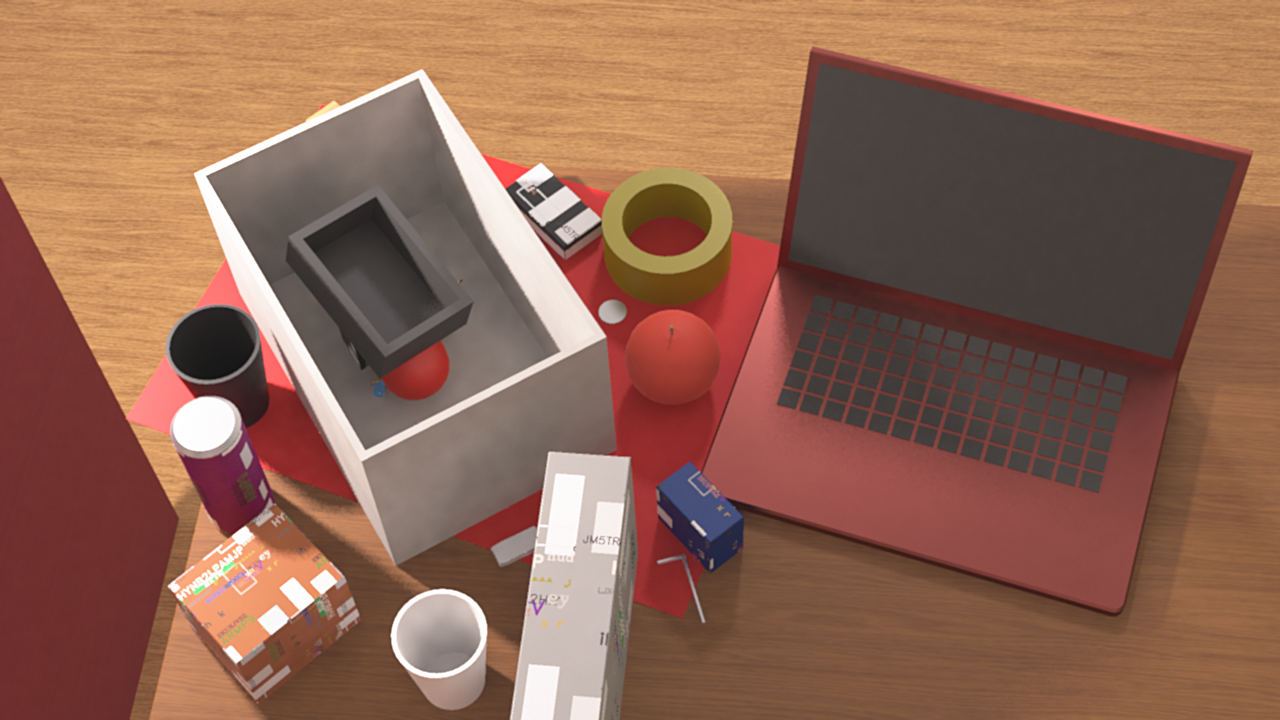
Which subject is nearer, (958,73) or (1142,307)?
(1142,307)

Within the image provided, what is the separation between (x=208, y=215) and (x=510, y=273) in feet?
3.976

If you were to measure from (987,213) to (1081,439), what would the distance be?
7.67 inches

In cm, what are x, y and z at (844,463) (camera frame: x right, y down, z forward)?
(16.2, 8.2, 152.6)

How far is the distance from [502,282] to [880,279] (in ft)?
1.041

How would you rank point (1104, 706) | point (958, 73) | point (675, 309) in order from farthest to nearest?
point (958, 73) → point (675, 309) → point (1104, 706)

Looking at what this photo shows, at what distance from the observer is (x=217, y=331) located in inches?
61.10

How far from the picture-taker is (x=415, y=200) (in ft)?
5.463

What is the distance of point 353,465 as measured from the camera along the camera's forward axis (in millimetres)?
1432

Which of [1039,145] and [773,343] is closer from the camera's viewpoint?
[1039,145]

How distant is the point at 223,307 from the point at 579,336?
0.295 m

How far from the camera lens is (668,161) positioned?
8.850 feet

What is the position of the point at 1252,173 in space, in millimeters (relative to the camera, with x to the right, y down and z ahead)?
(845, -257, 2651)

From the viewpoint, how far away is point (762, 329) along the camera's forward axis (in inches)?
62.79

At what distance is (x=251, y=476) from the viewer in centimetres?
146.9

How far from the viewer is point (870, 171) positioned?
5.062ft

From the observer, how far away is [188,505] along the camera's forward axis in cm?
243.6
